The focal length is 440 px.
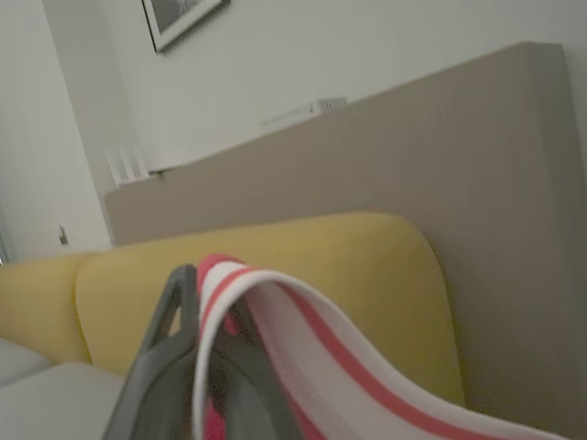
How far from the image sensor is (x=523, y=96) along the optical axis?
80.4 centimetres

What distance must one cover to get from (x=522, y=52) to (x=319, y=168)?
1.421ft

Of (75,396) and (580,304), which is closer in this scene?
(580,304)

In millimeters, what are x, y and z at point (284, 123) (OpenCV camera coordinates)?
(-26, -251, 1189)

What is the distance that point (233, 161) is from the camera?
48.68 inches

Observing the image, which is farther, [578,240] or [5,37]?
[5,37]

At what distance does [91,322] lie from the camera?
1359 mm

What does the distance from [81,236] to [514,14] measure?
1.763 metres

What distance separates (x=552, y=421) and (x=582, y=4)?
0.773 meters

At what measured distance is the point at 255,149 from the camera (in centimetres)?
118.0

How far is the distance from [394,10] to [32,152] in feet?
6.020

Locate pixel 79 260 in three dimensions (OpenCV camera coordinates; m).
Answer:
(-0.785, 0.147, 1.518)

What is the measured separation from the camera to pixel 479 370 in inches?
36.79

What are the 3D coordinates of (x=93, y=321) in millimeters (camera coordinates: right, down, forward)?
(-648, 334, 1345)

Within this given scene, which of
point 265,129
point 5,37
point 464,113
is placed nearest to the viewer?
point 464,113

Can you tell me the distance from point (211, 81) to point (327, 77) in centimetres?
48.3

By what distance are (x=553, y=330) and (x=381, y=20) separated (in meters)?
0.794

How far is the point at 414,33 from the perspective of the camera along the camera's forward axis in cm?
113.7

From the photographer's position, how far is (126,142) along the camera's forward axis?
6.132ft

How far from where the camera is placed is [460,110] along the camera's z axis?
34.04 inches

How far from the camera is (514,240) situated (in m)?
0.856

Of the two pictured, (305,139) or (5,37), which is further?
(5,37)

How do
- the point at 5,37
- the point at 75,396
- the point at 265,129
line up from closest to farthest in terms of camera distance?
the point at 75,396 → the point at 265,129 → the point at 5,37
